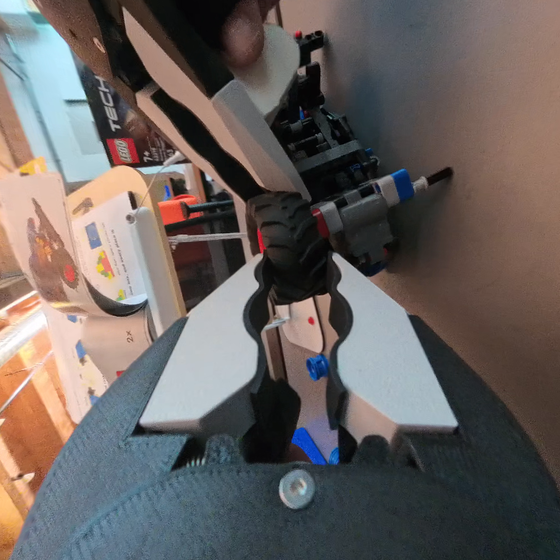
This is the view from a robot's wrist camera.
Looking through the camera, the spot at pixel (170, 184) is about 125.1 inches away.
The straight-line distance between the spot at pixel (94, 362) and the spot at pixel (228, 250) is 46.7 inches.
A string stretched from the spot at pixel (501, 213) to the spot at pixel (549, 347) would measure 2.5 inches.
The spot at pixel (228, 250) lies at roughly 61.1 inches from the camera.
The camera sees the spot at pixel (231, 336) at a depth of 3.4 inches.
